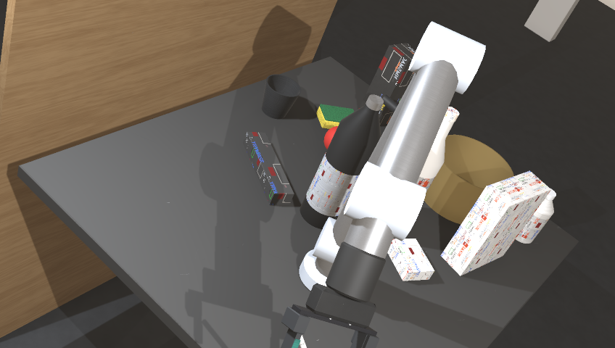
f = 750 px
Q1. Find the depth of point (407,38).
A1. 13.1 ft

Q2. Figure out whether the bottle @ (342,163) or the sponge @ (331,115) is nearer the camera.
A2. the bottle

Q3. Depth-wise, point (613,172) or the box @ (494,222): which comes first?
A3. the box @ (494,222)

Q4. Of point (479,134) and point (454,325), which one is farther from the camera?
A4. point (479,134)

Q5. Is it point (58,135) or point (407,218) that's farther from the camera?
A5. point (58,135)

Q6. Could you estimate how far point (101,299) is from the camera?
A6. 6.7 ft

